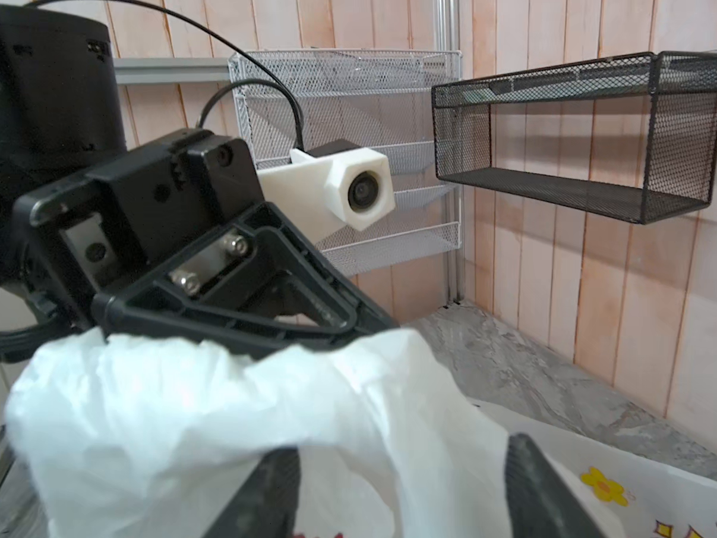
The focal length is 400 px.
Which has the larger depth value, point (597, 385) or point (48, 463)? point (597, 385)
Need to know if point (107, 175) is further from the camera than point (413, 26). (Y/N) N
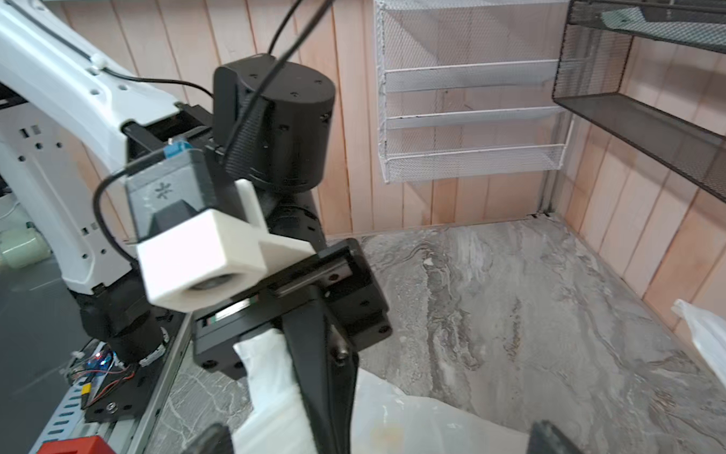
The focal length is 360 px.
Which has the larger depth value, point (496, 226) or point (387, 63)? point (496, 226)
Need to know if point (64, 268) is further from the camera than point (417, 48). (Y/N) N
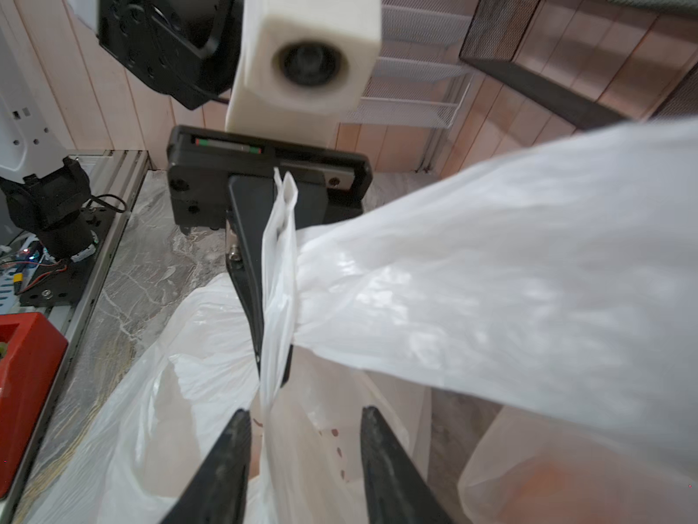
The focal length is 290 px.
Which has the larger depth value, point (184, 253) or point (108, 19)? point (184, 253)
Need to know if point (356, 25) is further from the camera than point (252, 228). (Y/N) N
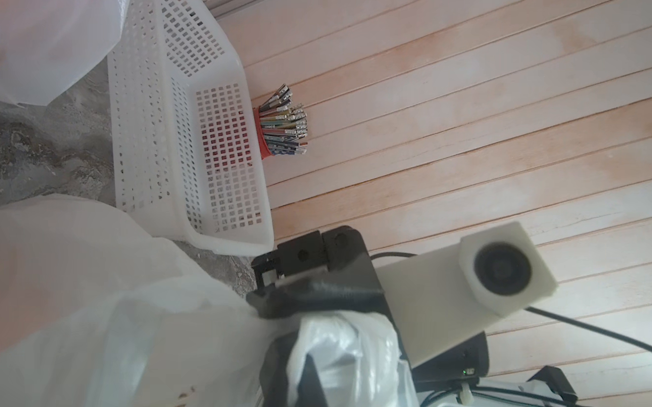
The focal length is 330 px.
Which has the larger depth value, point (444, 306) or point (511, 178)? point (511, 178)
Need to know if point (453, 302) is further from the camera than point (291, 350). (Y/N) Y
